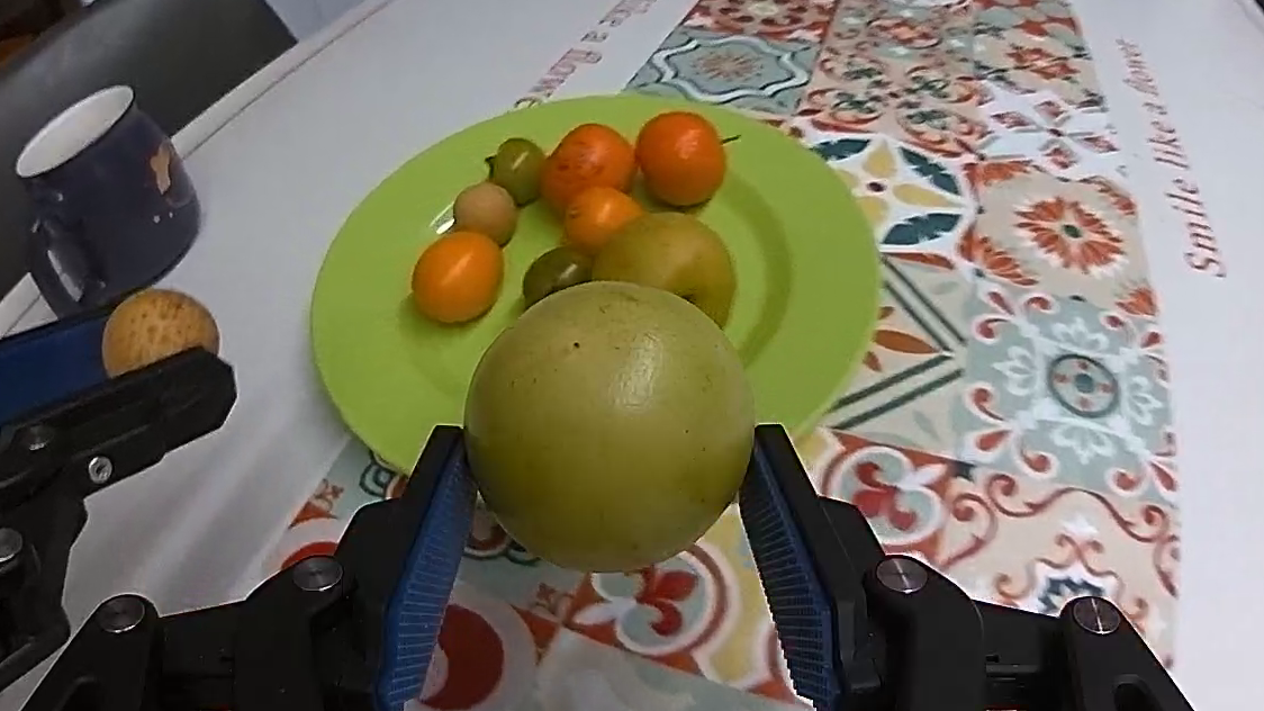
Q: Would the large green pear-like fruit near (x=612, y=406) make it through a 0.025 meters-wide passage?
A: No.
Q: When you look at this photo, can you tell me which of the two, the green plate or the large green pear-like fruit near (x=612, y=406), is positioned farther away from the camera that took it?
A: The green plate.
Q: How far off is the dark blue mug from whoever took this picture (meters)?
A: 0.268 meters.
